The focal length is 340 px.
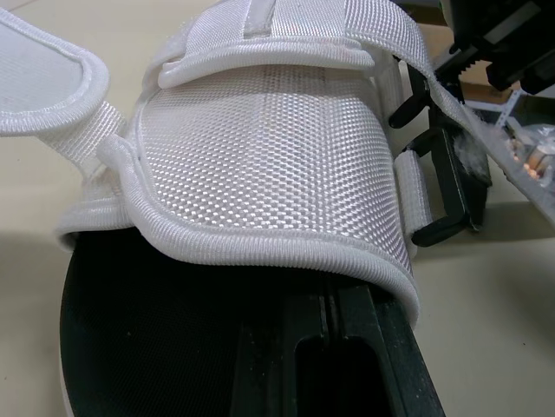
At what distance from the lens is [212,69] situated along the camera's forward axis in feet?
0.28

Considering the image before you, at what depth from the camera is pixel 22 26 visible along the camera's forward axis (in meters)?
0.10

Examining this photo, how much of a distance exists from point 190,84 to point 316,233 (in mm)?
59

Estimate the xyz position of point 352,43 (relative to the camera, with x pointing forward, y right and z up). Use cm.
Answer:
(8.4, 1.8, 4.1)

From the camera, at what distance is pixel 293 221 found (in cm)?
6.2

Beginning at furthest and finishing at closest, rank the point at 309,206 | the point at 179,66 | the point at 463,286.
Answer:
the point at 463,286 > the point at 179,66 > the point at 309,206

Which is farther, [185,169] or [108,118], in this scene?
[108,118]

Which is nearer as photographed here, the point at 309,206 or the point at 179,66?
the point at 309,206

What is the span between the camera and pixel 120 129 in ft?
0.36

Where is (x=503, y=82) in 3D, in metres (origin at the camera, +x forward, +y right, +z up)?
(0.160, 0.106, 0.059)

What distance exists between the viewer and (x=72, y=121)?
0.302ft

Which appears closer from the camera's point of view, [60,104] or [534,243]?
[60,104]

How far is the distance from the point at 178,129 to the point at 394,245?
0.186 feet

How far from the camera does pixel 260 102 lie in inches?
3.22

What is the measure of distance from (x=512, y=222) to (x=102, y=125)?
0.17m

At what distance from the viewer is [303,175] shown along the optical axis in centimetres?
6.9

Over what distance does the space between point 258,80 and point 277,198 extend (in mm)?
37

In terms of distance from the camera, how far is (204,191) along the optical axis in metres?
0.07

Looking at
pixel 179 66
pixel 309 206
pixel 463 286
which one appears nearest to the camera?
pixel 309 206

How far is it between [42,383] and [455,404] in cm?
11.8

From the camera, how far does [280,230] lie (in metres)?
0.06

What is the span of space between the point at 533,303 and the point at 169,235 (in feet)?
0.43

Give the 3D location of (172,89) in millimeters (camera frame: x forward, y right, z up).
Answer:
(97, -30, 34)
